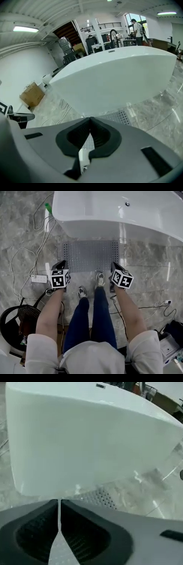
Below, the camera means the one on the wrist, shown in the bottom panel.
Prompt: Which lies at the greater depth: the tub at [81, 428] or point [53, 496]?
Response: point [53, 496]

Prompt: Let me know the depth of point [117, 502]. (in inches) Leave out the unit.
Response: 33.5

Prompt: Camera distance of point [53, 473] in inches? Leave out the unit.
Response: 19.9

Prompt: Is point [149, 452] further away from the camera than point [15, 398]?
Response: yes

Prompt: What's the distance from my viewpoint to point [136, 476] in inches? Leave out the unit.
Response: 44.3

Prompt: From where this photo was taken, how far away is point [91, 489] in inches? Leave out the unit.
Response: 32.3

